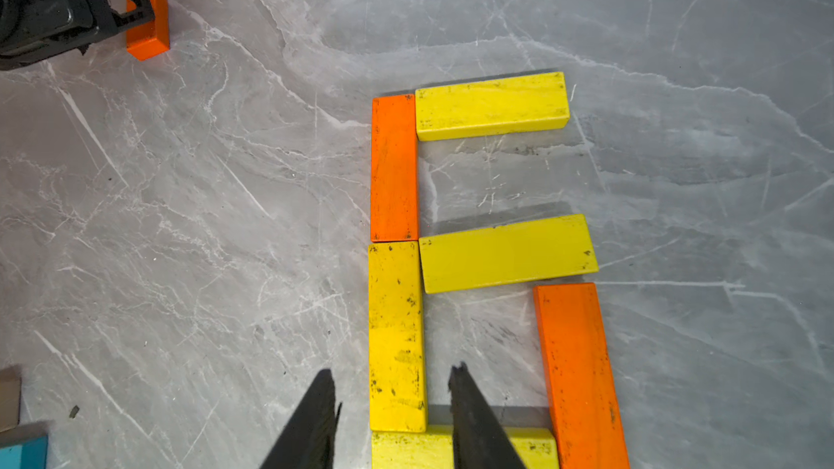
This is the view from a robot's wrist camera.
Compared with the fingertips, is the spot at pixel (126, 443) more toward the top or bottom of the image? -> Bottom.
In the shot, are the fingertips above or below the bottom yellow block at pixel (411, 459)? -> Above.
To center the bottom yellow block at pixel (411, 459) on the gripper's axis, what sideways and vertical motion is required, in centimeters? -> 0.8 cm to the right and 9.5 cm down.
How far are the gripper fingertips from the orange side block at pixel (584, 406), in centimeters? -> ~11.7 cm.
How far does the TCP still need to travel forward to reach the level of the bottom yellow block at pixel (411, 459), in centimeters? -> ~3.2 cm.
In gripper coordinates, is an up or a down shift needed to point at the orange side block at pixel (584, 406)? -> Down.
